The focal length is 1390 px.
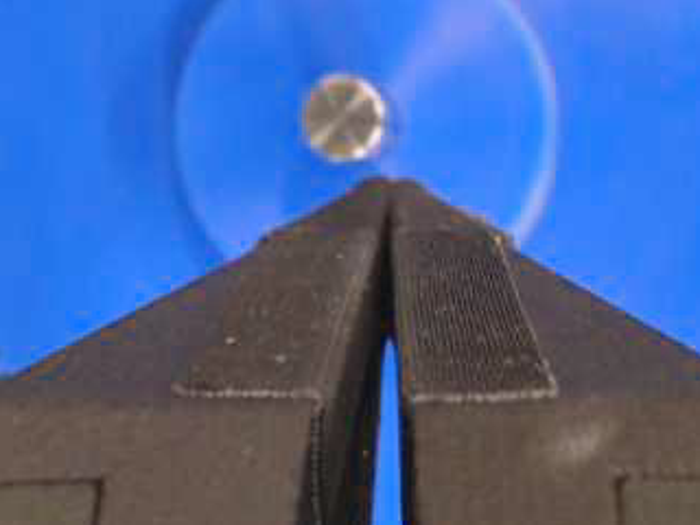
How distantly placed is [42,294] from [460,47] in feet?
0.27

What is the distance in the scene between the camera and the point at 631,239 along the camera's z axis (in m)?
0.22

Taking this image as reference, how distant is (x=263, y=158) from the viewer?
223mm

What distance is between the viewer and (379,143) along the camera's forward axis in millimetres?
207

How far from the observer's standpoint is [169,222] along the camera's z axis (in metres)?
0.23

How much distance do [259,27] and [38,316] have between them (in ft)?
0.21

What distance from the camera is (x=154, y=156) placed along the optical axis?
23.4 cm

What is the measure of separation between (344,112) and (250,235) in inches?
1.23

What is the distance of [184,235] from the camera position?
0.23 m

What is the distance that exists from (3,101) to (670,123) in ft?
0.37

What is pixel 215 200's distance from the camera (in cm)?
22.6

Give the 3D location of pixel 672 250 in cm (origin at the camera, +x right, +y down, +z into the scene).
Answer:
(5.2, -0.2, 22.1)

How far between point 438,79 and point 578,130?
0.079ft

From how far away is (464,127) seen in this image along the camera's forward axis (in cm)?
21.8

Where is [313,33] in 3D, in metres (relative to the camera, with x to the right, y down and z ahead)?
(-0.006, -0.037, 0.222)

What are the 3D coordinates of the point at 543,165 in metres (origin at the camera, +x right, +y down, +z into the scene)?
(0.031, -0.015, 0.219)

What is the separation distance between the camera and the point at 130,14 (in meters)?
0.23

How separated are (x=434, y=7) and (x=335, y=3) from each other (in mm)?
16
